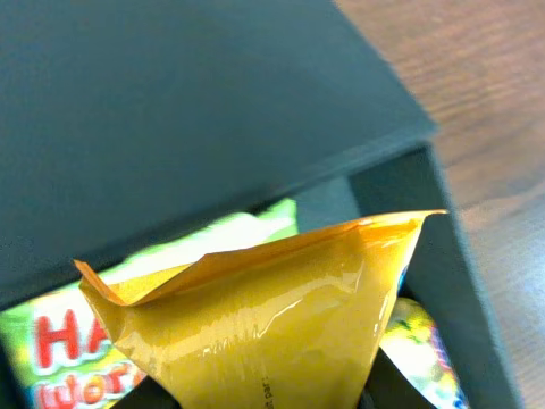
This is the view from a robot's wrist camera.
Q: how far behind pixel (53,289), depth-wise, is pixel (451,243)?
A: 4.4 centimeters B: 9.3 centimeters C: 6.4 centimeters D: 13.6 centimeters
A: A
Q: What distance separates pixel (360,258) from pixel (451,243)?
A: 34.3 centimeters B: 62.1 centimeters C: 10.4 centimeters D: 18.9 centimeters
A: C
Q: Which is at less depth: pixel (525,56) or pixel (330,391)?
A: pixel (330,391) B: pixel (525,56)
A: A
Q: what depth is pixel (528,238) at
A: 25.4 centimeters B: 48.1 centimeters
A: A
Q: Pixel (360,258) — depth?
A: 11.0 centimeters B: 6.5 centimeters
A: B
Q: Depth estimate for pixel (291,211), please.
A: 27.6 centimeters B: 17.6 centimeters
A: B
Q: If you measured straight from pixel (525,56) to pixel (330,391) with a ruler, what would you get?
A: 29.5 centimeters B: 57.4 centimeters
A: A
